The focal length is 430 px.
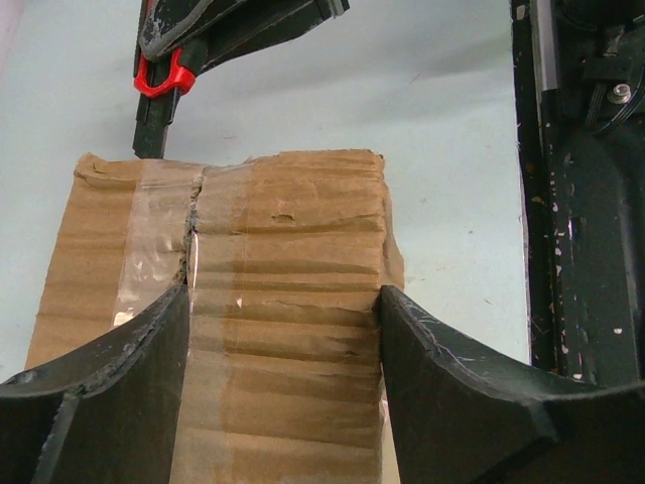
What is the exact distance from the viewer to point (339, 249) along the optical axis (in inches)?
5.90

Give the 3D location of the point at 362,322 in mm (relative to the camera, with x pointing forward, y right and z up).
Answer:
(142, 13, -26)

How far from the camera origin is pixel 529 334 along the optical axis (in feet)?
1.018

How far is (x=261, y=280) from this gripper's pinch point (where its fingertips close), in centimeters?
1.1

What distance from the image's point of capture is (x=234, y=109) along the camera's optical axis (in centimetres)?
45.8

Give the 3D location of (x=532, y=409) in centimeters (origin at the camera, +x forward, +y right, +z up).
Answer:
(5.5, 2.6, -2.1)

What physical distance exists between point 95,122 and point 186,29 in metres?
0.415

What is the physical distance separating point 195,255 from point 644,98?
0.331 meters

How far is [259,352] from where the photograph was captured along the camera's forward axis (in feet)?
0.477

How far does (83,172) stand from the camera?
0.611ft

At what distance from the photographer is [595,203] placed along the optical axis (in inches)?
12.41

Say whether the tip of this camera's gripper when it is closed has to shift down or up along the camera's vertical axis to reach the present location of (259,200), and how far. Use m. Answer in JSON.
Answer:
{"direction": "up", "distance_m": 0.034}

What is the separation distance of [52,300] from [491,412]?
0.564 ft

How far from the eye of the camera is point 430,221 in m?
0.354

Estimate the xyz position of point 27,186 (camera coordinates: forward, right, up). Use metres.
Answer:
(0.539, -0.385, 0.073)

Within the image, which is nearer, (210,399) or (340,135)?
(210,399)

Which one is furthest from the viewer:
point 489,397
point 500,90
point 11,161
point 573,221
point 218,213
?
point 11,161

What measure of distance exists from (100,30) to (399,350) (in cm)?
66.1

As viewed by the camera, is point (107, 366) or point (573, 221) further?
point (573, 221)

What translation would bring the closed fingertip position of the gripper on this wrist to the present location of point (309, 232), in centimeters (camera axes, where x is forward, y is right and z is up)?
(0.6, 0.7, 2.1)

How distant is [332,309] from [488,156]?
262mm

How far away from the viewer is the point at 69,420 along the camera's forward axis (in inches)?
2.33

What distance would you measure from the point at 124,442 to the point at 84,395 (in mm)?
21

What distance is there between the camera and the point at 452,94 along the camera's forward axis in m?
0.381

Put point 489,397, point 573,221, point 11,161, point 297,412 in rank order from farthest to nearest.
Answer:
point 11,161, point 573,221, point 297,412, point 489,397

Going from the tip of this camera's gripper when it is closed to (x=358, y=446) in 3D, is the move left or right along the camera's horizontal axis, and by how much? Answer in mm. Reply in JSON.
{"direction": "right", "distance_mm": 23}

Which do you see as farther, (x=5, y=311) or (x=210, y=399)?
(x=5, y=311)
